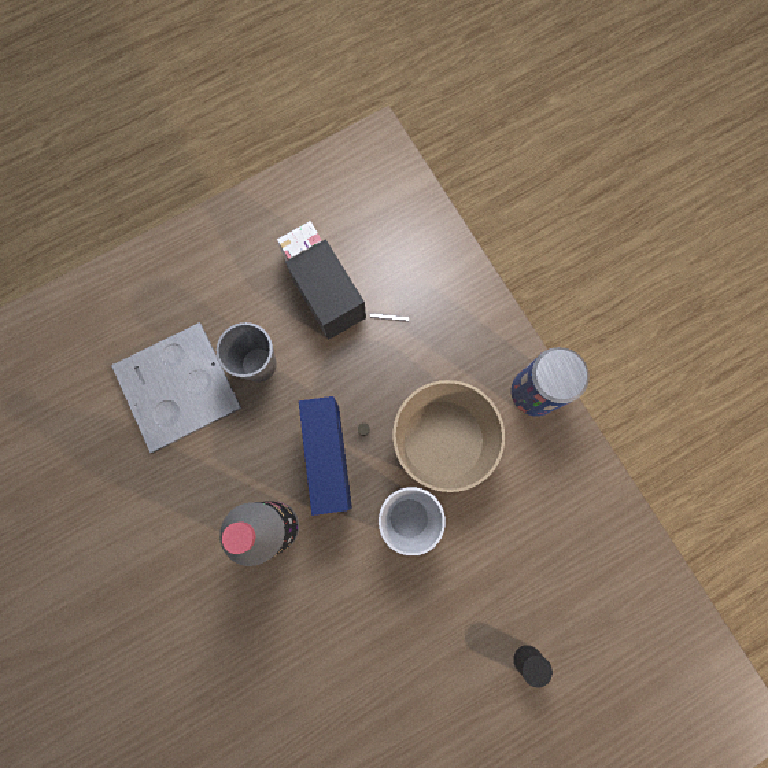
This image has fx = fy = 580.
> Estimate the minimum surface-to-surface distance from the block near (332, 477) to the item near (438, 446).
0.063 m
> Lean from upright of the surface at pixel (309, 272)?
90°
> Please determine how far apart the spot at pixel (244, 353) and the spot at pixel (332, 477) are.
0.225 m
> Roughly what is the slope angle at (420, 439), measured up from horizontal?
0°
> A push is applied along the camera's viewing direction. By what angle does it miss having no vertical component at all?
79°
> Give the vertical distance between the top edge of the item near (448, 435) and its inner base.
0.067 m
